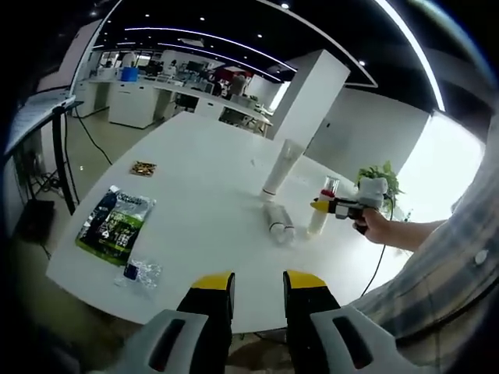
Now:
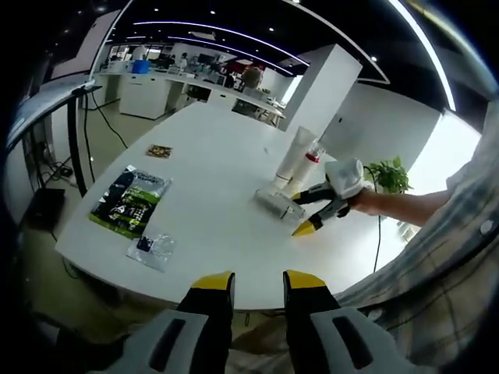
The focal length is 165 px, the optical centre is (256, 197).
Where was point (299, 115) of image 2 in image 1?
[286, 122]
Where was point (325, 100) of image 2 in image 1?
[313, 106]
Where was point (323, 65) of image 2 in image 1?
[311, 70]
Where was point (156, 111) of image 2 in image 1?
[144, 120]
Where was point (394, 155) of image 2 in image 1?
[383, 160]
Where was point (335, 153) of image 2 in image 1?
[324, 159]
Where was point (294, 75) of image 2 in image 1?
[282, 82]
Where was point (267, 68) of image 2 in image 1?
[254, 75]
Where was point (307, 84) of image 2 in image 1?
[295, 90]
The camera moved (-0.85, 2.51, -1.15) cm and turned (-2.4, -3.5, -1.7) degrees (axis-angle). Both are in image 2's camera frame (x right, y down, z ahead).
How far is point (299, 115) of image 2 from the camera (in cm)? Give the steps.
In image 1: (286, 122)
Lens distortion: too large to triangulate
Depth ≈ 245.5 cm
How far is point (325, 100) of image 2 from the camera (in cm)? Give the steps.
In image 1: (313, 106)
Lens distortion: too large to triangulate
Depth ≈ 227.4 cm
